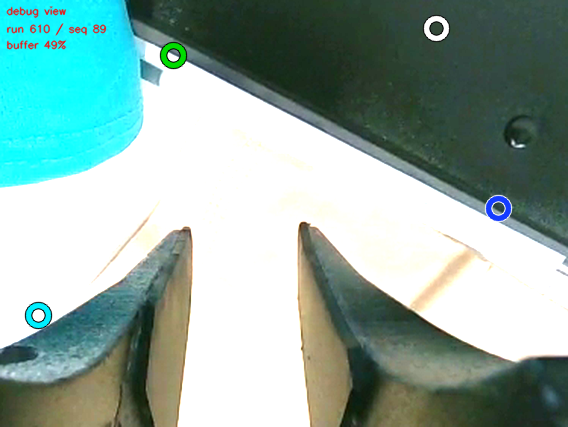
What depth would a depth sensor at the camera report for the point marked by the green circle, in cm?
about 13.2 centimeters
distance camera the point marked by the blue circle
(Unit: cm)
about 15.4 centimeters
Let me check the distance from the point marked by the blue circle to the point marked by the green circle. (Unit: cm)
about 8.9 centimeters
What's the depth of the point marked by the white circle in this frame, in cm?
about 13.7 centimeters
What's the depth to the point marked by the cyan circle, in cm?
about 20.4 centimeters
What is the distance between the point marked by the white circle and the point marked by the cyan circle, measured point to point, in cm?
about 15.8 centimeters
